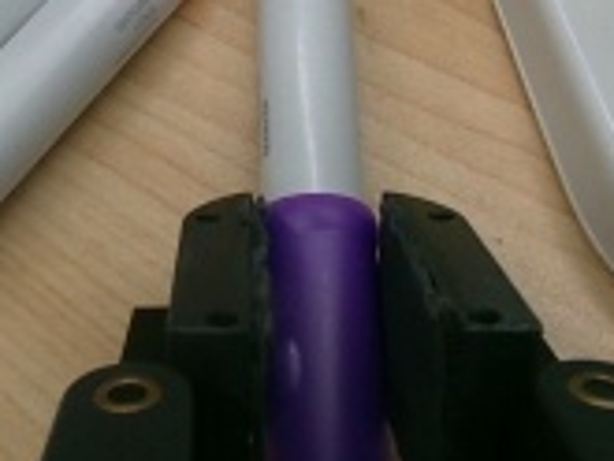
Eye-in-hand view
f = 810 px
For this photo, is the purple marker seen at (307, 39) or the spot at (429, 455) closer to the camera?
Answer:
The spot at (429, 455)
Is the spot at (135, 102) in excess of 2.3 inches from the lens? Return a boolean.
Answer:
True
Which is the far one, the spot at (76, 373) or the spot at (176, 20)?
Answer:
The spot at (176, 20)
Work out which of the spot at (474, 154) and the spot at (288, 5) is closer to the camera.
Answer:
The spot at (288, 5)
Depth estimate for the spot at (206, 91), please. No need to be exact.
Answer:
5 inches
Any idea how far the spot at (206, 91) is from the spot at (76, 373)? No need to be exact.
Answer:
2 inches
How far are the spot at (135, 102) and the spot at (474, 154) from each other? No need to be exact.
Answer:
2 inches
